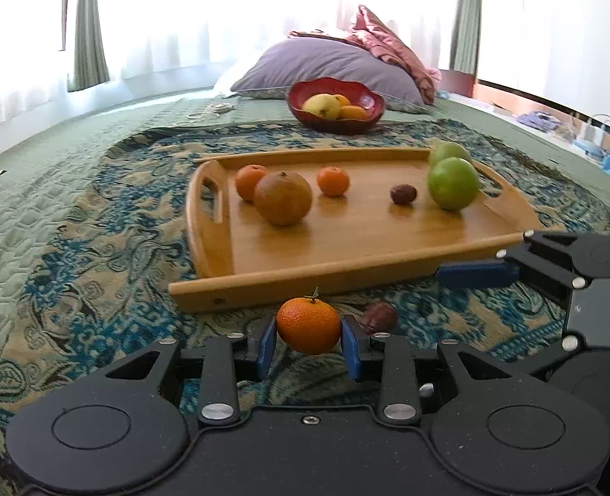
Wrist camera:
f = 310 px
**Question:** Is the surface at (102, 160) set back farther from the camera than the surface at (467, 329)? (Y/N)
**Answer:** Y

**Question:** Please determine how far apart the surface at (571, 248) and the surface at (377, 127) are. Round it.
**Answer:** ~23 inches

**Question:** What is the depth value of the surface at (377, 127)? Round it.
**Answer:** The camera is 25 inches from the surface at (377, 127).

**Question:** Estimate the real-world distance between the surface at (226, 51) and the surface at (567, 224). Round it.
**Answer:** Looks like 66 inches.

